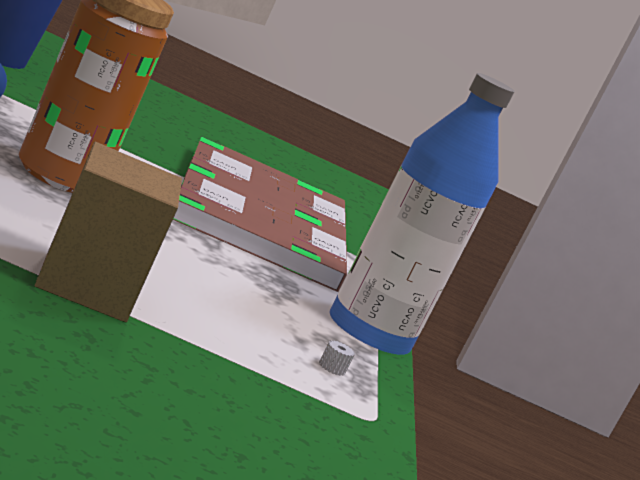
the box at (110, 232) broader than 10cm
(Y/N) Answer: N
Can I get the width of the bottle at (424, 223)? Tell me briefly. Answer: That'd be about 6.6cm.
How long do you think the bottle at (424, 223) is? Tell me briefly. Answer: It's about 21.3cm long.
Along whichever side is longest, how long is the box at (110, 232)? Tell me briefly. Answer: close to 9.9cm
the gear at (336, 358), width
Tell me briefly. Answer: I'd estimate 1.9cm.
Let me check the distance from the bottle at (424, 223) to the gear at (336, 358). Tell me briefly. Answer: I'd say 12.5cm.
How far from the camera would you say the box at (110, 232) is? Tell me briefly. Answer: Depth: 83.8cm.
